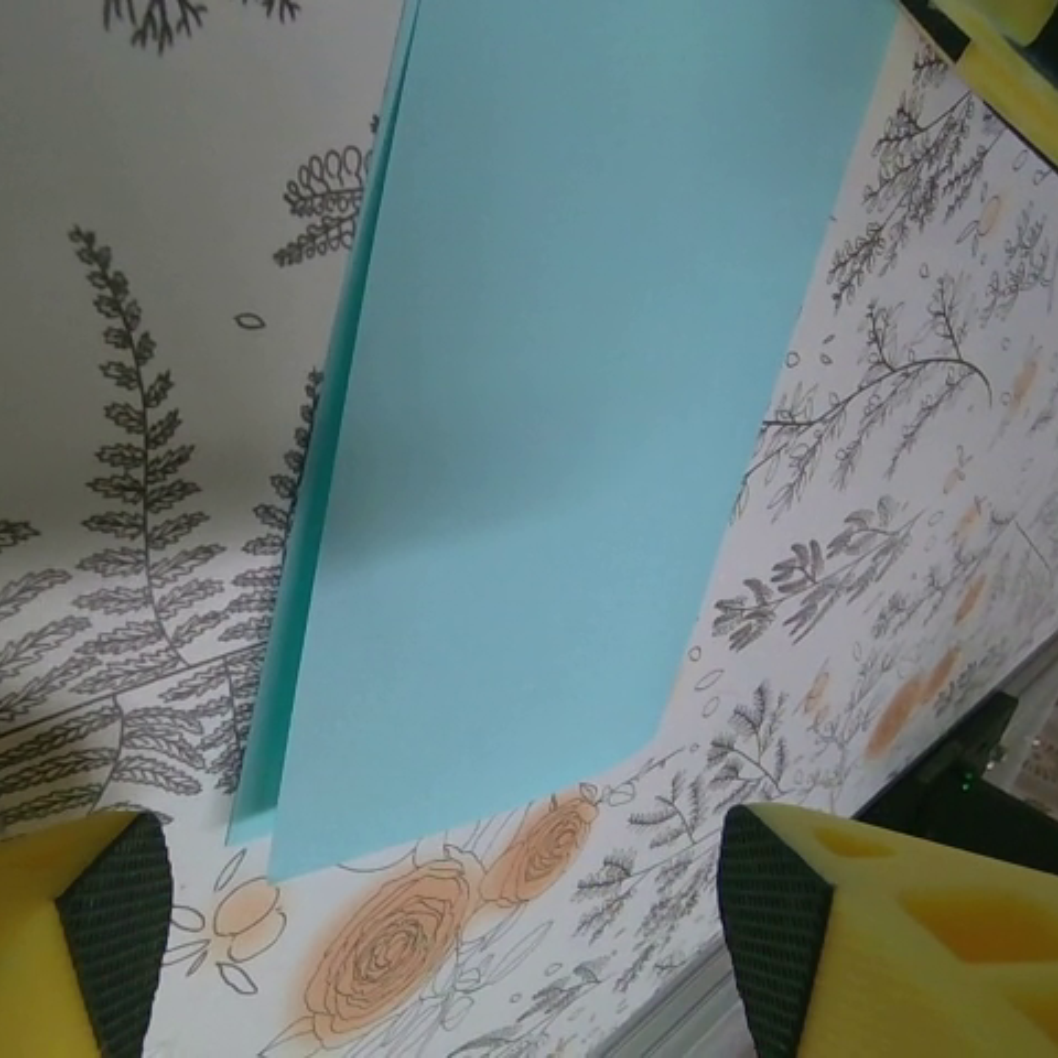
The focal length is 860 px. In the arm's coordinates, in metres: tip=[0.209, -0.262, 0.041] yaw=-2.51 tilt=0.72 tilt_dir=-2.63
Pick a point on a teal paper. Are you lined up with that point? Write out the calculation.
Teal paper: at (611, 181)
Spot straight below the gripper: (297, 711)
Error right in the picture: about 0.053 m
Error up in the picture: about 0.060 m
Picture right, in the arm's axes = (cos(yaw), sin(yaw)) = (cos(-2.51), sin(-2.51)) = (-0.807, -0.590)
Picture up, in the arm's axes = (-sin(yaw), cos(yaw)) = (0.590, -0.807)
Move = error right * picture right + error up * picture up = 0.053 * (-0.807, -0.590) + 0.060 * (0.590, -0.807) = (-0.007, -0.080) m
Goal = tip + move = (0.209, -0.262) + (-0.007, -0.080) = (0.202, -0.342) m
Distance to move = sqrt((-0.007)^2 + (-0.080)^2) = 0.080 m
Lined up (within 0.02 m)? 0.080 >= 0.02, so no
